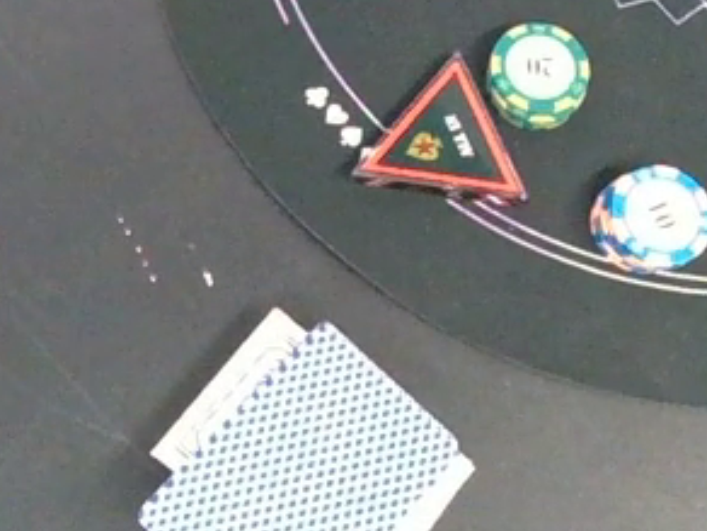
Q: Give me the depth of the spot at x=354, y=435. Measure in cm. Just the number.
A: 31.0
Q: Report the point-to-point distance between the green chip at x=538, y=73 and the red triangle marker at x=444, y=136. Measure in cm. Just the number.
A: 4.6
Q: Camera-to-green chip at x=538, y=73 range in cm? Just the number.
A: 37.1
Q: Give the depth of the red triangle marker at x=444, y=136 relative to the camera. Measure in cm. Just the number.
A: 36.6
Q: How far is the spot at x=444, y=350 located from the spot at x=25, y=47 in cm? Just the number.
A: 20.6
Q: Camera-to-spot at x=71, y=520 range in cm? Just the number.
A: 33.7
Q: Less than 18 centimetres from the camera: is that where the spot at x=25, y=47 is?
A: No.
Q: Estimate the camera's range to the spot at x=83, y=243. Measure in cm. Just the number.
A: 36.5
